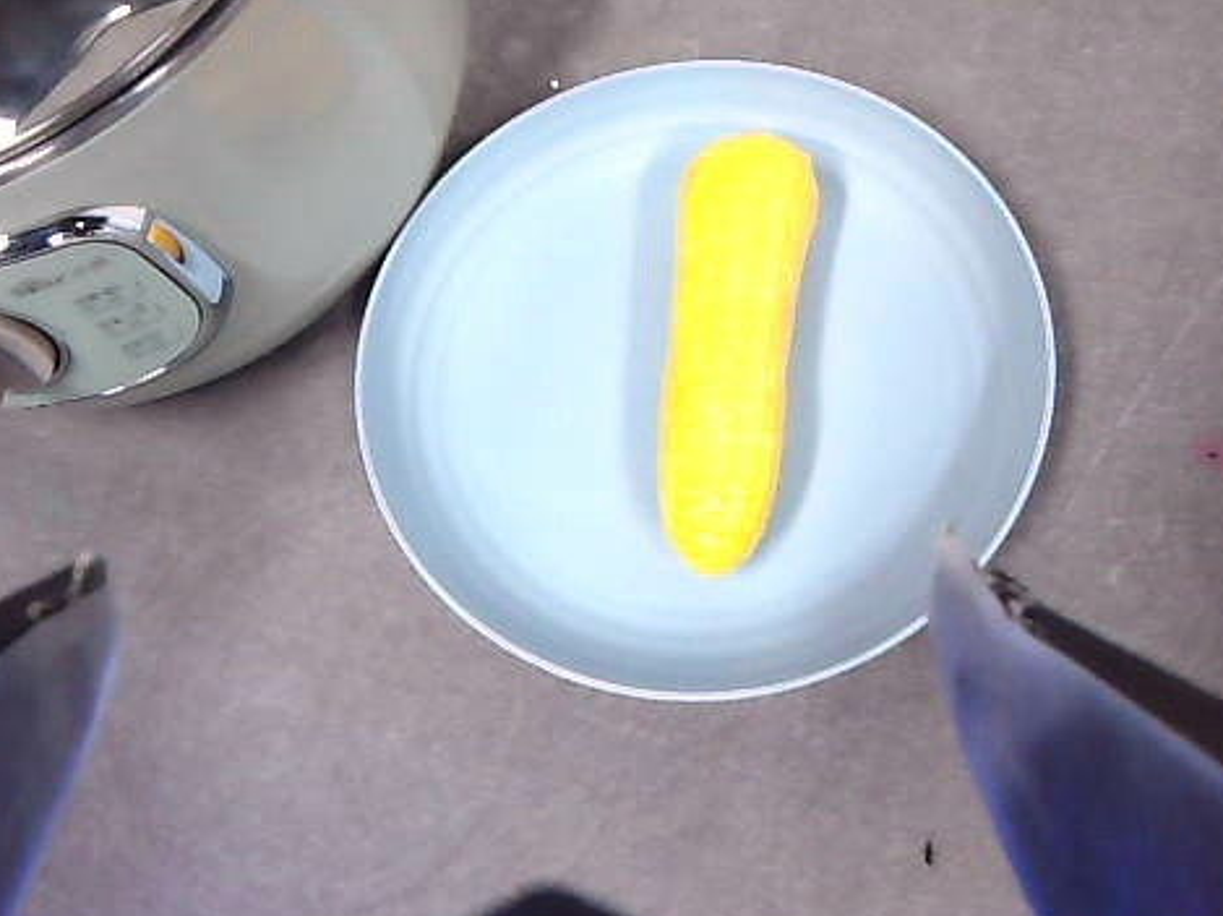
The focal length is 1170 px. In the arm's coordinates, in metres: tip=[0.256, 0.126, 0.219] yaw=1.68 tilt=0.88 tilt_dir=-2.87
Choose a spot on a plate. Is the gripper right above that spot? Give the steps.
Plate: at (512, 395)
Where the gripper would land: (671, 819)
Gap right in the picture ≈ -0.043 m
Gap up in the picture ≈ 0.124 m
Picture right, in the arm's axes = (cos(yaw), sin(yaw)) = (cos(1.68), sin(1.68)) = (-0.109, 0.994)
Picture up, in the arm's axes = (-sin(yaw), cos(yaw)) = (-0.994, -0.109)
Move = gap right * picture right + gap up * picture up = -0.043 * (-0.109, 0.994) + 0.124 * (-0.994, -0.109) = (-0.119, -0.056) m
New position = tip + move = (0.256, 0.126) + (-0.119, -0.056) = (0.137, 0.070) m
Distance to move = sqrt((-0.119)^2 + (-0.056)^2) = 0.132 m
Lined up (within 0.02 m)? 0.132 >= 0.02, so no
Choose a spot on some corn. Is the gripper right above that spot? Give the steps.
Corn: at (739, 348)
Where the gripper would land: (671, 819)
Gap right in the picture ≈ 0.029 m
Gap up in the picture ≈ 0.116 m
Picture right, in the arm's axes = (cos(yaw), sin(yaw)) = (cos(1.68), sin(1.68)) = (-0.109, 0.994)
Picture up, in the arm's axes = (-sin(yaw), cos(yaw)) = (-0.994, -0.109)
Move = gap right * picture right + gap up * picture up = 0.029 * (-0.109, 0.994) + 0.116 * (-0.994, -0.109) = (-0.118, 0.016) m
New position = tip + move = (0.256, 0.126) + (-0.118, 0.016) = (0.138, 0.142) m
Distance to move = sqrt((-0.118)^2 + 0.016^2) = 0.119 m
Lined up (within 0.02 m)? 0.119 >= 0.02, so no
